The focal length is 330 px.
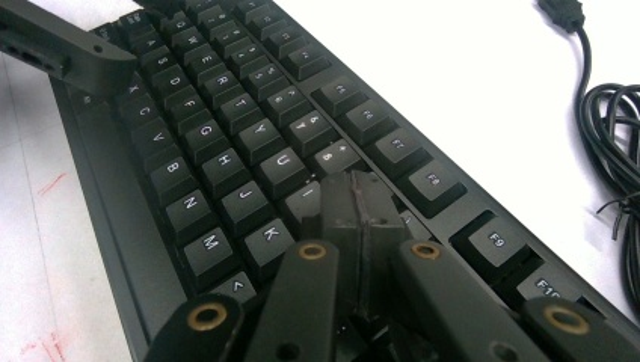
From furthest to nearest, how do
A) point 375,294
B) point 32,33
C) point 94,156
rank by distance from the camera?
1. point 94,156
2. point 32,33
3. point 375,294

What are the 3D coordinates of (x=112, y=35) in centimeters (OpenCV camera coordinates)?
(-11.5, -8.1, 18.2)

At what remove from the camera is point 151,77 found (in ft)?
0.523

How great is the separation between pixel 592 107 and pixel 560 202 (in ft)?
0.175

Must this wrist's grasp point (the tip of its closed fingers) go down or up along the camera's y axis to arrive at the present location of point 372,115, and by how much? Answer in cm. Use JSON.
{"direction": "up", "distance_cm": 3.3}

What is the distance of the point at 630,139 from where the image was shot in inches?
5.68

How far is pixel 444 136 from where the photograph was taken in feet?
0.508

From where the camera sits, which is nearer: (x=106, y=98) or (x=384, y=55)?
(x=106, y=98)

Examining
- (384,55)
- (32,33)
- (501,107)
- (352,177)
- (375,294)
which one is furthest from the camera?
(384,55)

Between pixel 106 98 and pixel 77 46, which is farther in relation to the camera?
pixel 106 98

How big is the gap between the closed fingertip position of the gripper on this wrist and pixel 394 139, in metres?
0.034

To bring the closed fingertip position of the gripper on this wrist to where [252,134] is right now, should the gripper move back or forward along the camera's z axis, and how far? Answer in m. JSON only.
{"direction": "forward", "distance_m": 0.022}

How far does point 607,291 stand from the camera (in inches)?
4.56

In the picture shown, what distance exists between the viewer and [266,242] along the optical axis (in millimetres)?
111

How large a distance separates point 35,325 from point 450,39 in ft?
0.779

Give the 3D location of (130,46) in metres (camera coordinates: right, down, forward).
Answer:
(-0.102, -0.073, 0.176)

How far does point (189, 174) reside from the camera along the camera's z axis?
0.421 feet

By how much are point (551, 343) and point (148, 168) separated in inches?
5.36

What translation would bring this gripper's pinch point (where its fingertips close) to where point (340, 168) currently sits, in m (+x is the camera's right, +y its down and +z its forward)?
(-0.001, -0.011, 0.011)

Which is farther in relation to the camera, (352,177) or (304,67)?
(304,67)

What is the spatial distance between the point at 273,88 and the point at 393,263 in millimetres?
107

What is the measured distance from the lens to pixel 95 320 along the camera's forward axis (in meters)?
0.121

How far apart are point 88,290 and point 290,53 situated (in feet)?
0.437

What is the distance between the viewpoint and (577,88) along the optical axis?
166 millimetres

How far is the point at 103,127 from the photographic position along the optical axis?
14.7 centimetres

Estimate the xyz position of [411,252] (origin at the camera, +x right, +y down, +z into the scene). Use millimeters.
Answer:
(19, 15, 66)
